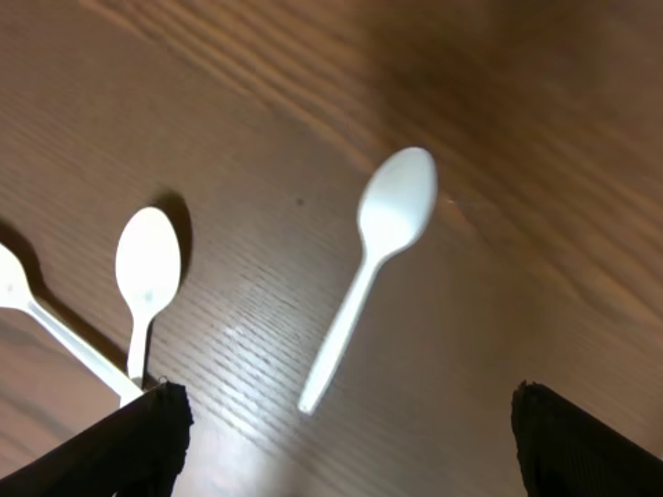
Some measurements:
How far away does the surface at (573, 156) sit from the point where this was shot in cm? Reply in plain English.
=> The surface at (573, 156) is at a depth of 24.8 centimeters.
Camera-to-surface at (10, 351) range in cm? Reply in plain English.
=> The depth at the surface at (10, 351) is 28.0 centimeters.
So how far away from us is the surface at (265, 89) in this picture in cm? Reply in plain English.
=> The surface at (265, 89) is at a depth of 25.3 centimeters.
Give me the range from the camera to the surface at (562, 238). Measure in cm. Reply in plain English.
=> The range from the camera to the surface at (562, 238) is 25.4 centimeters.
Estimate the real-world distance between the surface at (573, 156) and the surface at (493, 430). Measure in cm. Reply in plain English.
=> The segment joining the surface at (573, 156) and the surface at (493, 430) has a length of 16.9 centimeters.
